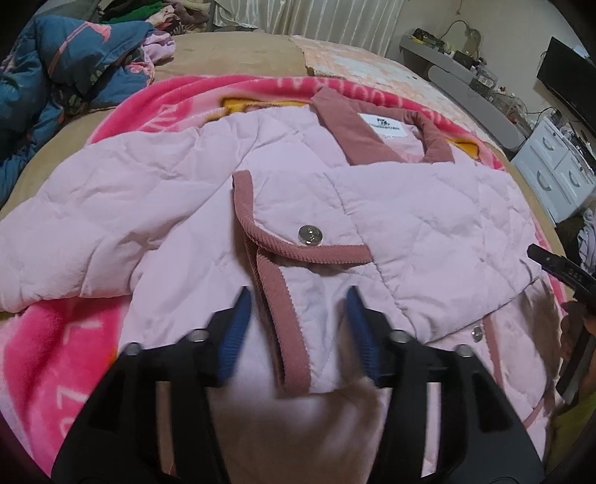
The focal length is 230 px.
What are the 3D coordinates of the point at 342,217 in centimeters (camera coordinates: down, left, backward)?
(-1.3, -2.8, -14.5)

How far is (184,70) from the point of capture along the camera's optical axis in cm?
41.9

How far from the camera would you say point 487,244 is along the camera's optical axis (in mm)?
156

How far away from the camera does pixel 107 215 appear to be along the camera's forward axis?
11.9cm

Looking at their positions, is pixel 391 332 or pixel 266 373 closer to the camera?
pixel 391 332

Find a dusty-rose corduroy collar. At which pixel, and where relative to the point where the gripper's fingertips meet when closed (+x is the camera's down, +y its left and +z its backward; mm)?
[346, 134], offset (-151, -55, -107)

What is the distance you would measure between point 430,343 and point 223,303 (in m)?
0.141

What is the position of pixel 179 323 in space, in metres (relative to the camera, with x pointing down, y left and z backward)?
(0.048, 0.066, -0.110)

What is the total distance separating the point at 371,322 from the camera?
0.290 ft

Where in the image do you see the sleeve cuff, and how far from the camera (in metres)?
(282, 320), 0.099 metres

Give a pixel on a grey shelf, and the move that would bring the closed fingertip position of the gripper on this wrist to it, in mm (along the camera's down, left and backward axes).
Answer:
(465,86), offset (-1189, -1277, -973)

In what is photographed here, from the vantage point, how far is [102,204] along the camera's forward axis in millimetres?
122

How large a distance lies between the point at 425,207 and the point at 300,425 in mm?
171

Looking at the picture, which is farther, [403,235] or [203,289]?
[403,235]

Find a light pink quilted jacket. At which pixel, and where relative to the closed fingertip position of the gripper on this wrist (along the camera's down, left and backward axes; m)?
(417,223), offset (-0.045, -0.086, -0.019)

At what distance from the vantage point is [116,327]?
12.0 centimetres

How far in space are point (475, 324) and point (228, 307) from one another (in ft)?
0.648

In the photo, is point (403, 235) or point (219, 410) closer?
point (219, 410)

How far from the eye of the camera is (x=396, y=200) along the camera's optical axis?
0.161 metres

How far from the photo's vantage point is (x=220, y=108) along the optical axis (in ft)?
0.898

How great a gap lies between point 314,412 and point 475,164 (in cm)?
44.1

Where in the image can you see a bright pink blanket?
[48, 342]

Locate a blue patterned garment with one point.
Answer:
[64,74]
